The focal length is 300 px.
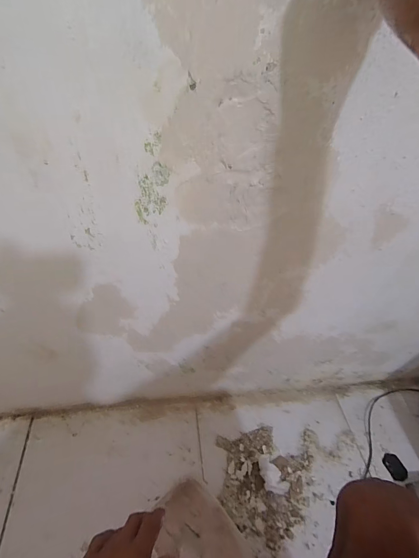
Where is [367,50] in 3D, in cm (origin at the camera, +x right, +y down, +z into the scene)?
(14.9, -21.5, 27.9)

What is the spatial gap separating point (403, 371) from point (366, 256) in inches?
22.38

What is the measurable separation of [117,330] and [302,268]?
1.121ft

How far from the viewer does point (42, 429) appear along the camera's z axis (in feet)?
2.392

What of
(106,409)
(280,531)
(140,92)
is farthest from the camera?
(106,409)

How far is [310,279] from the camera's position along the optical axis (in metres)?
0.502

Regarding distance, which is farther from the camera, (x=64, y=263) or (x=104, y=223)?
(x=64, y=263)

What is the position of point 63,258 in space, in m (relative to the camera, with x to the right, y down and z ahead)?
(-0.206, -0.029, 0.416)

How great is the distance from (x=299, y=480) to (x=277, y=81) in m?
0.786

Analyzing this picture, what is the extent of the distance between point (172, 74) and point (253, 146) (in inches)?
4.35

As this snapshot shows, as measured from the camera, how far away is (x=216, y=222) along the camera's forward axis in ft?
1.301

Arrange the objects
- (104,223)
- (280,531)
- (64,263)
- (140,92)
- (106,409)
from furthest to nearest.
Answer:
(106,409) → (280,531) → (64,263) → (104,223) → (140,92)

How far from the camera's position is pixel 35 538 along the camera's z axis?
593mm

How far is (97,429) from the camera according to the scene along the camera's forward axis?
731mm

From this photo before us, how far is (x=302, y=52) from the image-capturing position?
273 millimetres

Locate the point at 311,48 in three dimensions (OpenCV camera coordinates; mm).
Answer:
(94, -213, 272)

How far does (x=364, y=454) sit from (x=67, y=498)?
705 millimetres

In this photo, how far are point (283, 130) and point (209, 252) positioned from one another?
18.7 cm

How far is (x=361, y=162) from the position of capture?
0.362m

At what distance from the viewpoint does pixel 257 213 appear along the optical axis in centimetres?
39.8

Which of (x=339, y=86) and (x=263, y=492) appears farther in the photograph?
(x=263, y=492)

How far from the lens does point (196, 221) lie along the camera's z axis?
39.1cm

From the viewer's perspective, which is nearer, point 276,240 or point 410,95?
point 410,95
